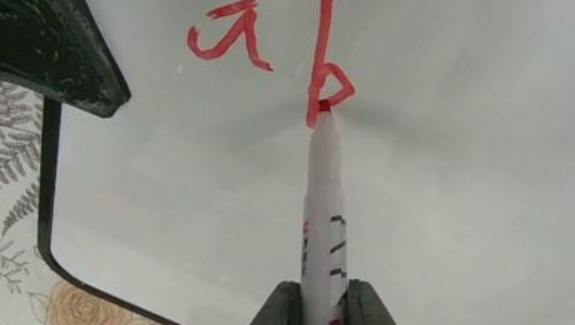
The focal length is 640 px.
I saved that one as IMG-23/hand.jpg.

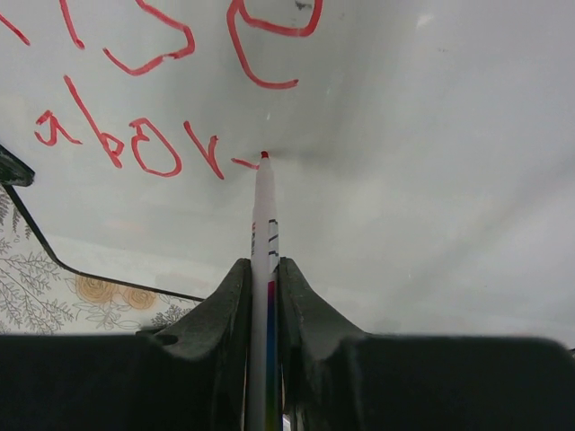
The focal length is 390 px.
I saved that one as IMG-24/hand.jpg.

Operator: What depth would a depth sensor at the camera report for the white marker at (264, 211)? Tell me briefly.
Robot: Depth: 150 millimeters.
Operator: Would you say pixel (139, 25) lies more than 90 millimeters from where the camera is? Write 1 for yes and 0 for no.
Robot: 1
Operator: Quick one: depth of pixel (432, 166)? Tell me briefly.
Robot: 172 millimeters, roughly.
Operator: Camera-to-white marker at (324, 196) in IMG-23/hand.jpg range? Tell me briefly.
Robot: Roughly 148 millimeters from the viewpoint.
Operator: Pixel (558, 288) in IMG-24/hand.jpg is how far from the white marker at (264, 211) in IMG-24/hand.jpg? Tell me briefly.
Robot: approx 197 millimeters
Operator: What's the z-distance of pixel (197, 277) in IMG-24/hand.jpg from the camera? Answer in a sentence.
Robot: It's roughly 293 millimeters from the lens.
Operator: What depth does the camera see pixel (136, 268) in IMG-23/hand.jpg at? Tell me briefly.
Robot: 274 millimeters from the camera.
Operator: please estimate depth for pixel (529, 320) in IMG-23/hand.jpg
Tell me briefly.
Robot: Around 224 millimeters.
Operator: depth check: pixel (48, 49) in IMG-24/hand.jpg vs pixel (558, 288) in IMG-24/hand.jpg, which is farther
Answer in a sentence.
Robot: Pixel (558, 288) in IMG-24/hand.jpg is the farther one.
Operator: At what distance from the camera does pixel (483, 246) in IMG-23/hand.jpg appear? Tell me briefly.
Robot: Approximately 202 millimeters.
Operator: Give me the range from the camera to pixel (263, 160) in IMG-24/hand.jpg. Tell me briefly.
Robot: 177 millimeters or so.
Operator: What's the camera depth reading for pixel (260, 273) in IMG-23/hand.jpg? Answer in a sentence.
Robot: It's about 253 millimeters away.
